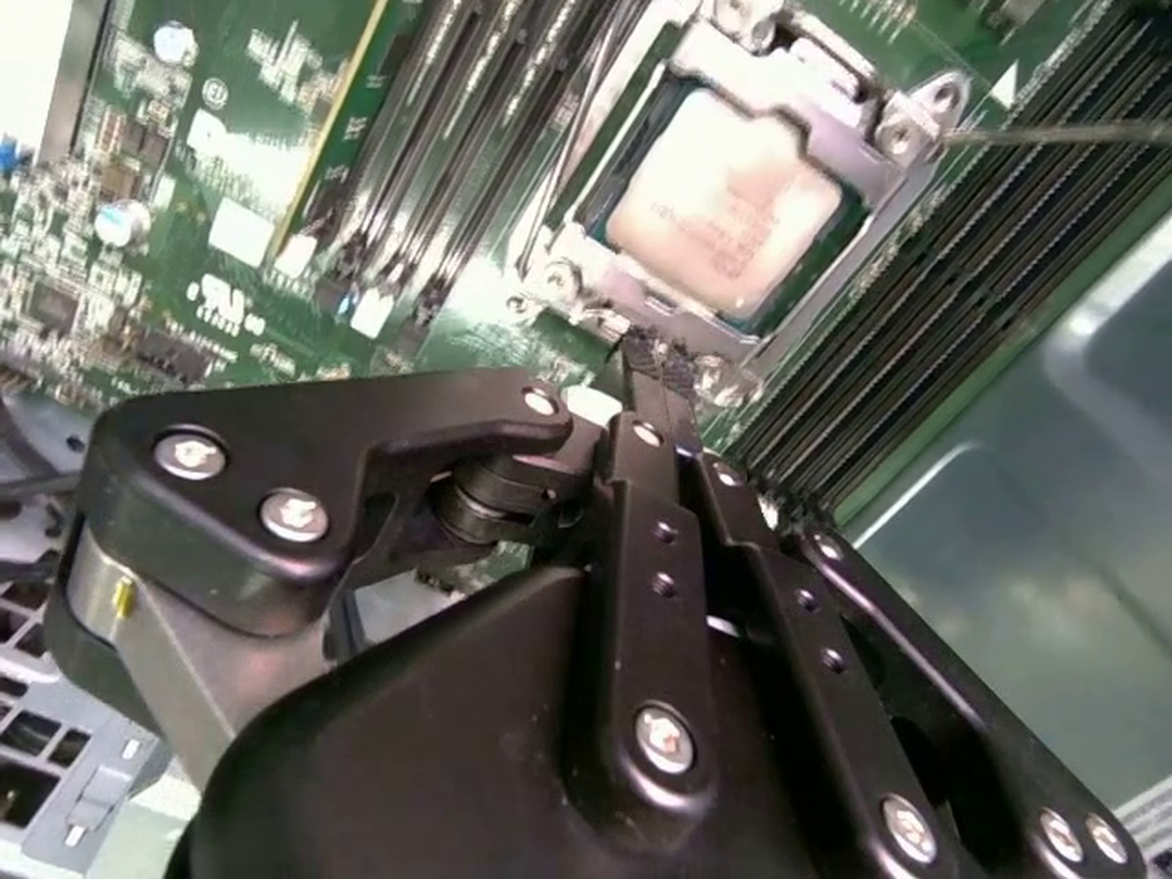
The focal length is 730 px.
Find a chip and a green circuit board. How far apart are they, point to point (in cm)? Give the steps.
Chip: pixel (722, 209), depth ≈ 16.5 cm
Green circuit board: pixel (222, 127), depth ≈ 16.6 cm
Gap in the image plane ≈ 11.6 cm
Depth gap = 16.6 − 16.5 = 0.1 cm
Total distance = √(gap in the image plane² + depth gap²) = √(11.6² + 0.1²) = 11.6 cm
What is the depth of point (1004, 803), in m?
0.081
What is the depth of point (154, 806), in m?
0.162
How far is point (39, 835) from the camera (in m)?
0.180
